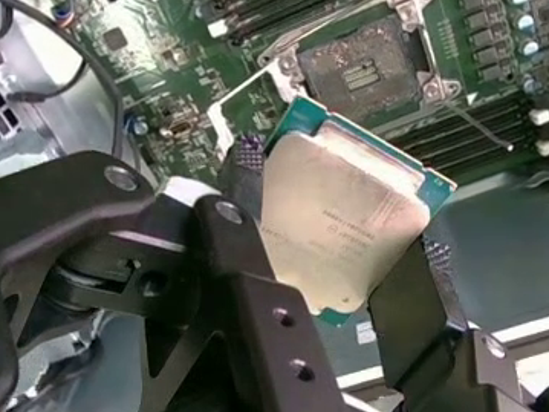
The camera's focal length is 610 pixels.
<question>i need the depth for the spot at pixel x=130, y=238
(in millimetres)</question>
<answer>Around 99 mm.</answer>
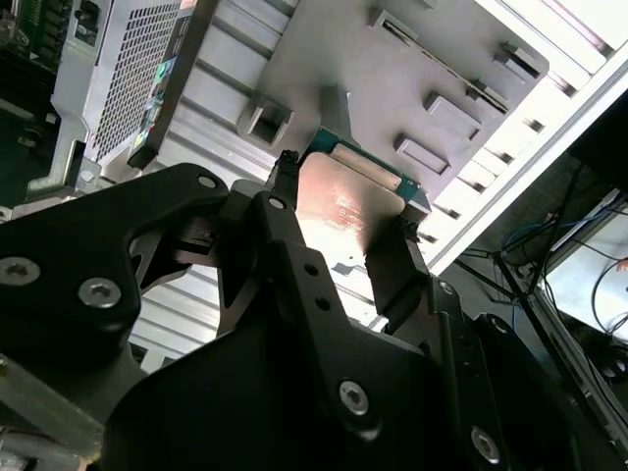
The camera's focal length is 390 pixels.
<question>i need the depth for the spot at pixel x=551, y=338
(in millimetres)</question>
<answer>Around 1034 mm.</answer>
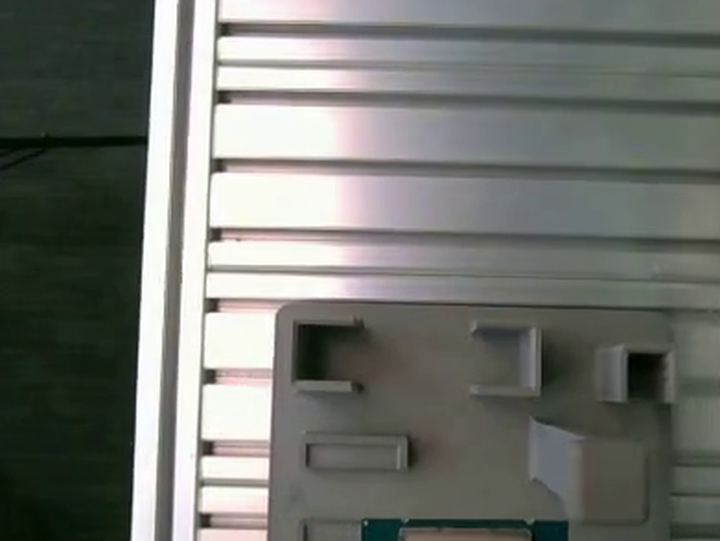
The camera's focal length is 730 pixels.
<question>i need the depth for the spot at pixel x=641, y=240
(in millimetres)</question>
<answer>Around 404 mm.</answer>
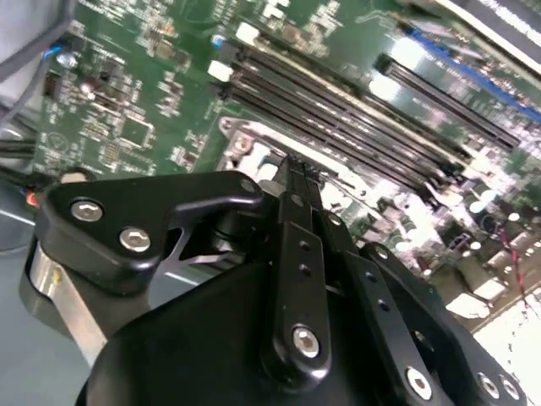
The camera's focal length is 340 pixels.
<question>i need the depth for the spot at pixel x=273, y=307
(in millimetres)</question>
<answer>Around 68 mm.</answer>
